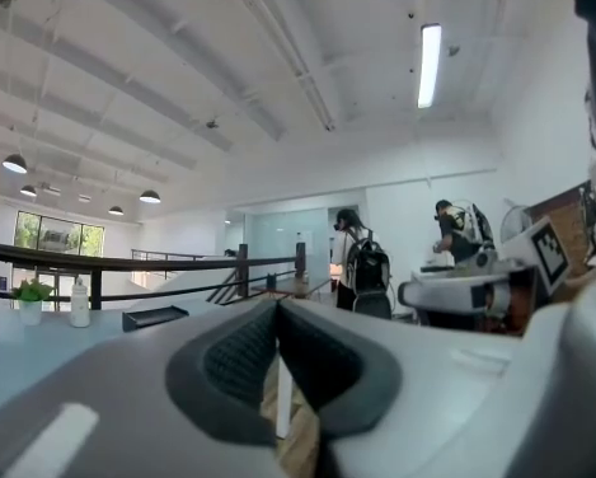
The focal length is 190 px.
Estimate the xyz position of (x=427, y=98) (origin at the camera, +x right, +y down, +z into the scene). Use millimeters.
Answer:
(1704, -1664, 1807)

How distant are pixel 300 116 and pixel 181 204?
4.276 metres

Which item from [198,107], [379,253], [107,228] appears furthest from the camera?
[107,228]

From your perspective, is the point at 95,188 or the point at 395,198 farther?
the point at 95,188

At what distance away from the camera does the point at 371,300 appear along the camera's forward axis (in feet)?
4.857

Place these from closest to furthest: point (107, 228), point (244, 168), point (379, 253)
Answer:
point (379, 253)
point (244, 168)
point (107, 228)

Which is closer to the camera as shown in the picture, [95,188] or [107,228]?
[95,188]

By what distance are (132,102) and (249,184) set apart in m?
3.022

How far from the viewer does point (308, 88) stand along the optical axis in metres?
2.265

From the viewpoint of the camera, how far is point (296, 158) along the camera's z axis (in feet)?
12.064

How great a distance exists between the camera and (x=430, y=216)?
2.778m

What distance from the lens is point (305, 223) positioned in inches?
218.00

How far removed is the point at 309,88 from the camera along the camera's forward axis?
7.435ft

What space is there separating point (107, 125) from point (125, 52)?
2.145 metres

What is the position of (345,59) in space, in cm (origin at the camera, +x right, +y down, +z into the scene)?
(70.8, -231.9, 185.5)

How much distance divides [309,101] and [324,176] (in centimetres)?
137.3

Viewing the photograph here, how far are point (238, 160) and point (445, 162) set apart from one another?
429.7 centimetres

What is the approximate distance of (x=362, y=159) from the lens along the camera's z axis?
3.183 m

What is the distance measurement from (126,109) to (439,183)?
5.934 metres

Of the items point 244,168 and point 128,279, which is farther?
point 128,279

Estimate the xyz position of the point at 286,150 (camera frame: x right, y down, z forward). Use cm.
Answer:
(-21.5, -186.6, 377.2)

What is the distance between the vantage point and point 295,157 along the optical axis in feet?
12.117

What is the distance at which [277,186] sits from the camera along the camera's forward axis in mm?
3832
